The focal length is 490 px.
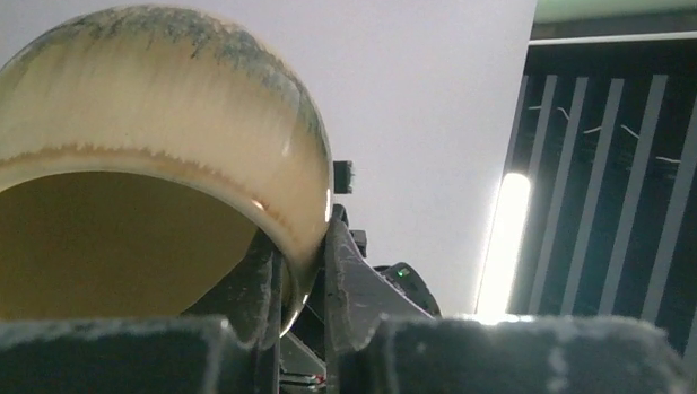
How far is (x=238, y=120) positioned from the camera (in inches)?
4.07

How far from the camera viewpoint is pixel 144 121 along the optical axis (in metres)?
0.093

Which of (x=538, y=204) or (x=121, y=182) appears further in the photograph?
(x=538, y=204)

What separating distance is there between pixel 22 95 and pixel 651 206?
247.4cm

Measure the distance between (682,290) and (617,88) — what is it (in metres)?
0.919

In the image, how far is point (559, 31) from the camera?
244.6 cm

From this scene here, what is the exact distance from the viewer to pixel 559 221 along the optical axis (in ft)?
8.253

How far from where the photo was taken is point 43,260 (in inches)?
5.37

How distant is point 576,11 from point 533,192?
3.042 feet

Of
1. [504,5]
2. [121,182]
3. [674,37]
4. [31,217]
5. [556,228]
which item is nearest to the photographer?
[31,217]

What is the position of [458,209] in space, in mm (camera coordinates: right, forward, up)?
(194, 887, -21)

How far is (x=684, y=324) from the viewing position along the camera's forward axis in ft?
6.834

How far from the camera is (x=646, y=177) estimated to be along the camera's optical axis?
2141 millimetres

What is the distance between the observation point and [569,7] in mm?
2321

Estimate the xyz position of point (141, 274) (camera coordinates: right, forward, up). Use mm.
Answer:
(-68, 155, -25)

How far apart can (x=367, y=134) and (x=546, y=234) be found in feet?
6.552

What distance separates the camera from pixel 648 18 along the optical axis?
6.801 feet

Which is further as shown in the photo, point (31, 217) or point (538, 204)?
point (538, 204)

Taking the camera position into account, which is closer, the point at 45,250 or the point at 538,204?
the point at 45,250

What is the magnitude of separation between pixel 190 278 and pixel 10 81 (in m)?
0.083

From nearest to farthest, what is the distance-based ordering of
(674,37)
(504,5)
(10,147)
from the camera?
(10,147)
(504,5)
(674,37)

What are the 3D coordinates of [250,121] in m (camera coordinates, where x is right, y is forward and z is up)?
(-0.022, 0.105, 0.017)

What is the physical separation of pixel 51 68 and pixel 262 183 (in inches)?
1.99
